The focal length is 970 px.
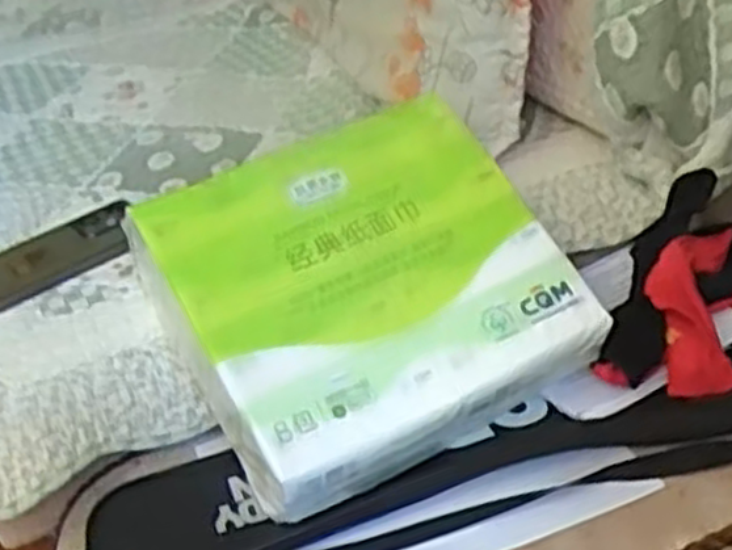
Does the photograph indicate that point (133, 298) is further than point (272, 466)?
Yes

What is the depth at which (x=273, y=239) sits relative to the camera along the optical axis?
2.376 ft

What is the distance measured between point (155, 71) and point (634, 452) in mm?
751

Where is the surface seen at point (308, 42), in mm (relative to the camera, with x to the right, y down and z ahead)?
(-72, -292, 1224)

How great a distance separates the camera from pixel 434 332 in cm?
70.5

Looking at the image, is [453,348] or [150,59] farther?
[150,59]

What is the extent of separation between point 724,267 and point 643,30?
0.222 m

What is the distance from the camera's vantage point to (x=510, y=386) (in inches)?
28.17

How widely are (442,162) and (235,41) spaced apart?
61.3 cm

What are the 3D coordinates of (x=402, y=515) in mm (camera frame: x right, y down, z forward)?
(26, 173, 692)

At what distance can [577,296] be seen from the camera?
2.415 feet

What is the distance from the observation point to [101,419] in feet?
2.443

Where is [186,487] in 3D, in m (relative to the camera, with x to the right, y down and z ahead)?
(-0.135, 0.160, 0.723)

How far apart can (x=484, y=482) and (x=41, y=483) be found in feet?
1.070

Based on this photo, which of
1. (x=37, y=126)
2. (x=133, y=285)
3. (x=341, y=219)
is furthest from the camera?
(x=37, y=126)

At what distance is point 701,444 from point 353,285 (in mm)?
284

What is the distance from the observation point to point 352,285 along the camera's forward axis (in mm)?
714

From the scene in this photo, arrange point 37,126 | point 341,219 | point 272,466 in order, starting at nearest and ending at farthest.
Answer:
point 272,466 < point 341,219 < point 37,126

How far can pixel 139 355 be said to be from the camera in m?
0.767

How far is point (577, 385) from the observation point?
771 mm

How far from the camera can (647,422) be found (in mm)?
739

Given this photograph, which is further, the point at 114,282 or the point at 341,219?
the point at 114,282

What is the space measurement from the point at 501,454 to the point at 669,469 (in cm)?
12.2
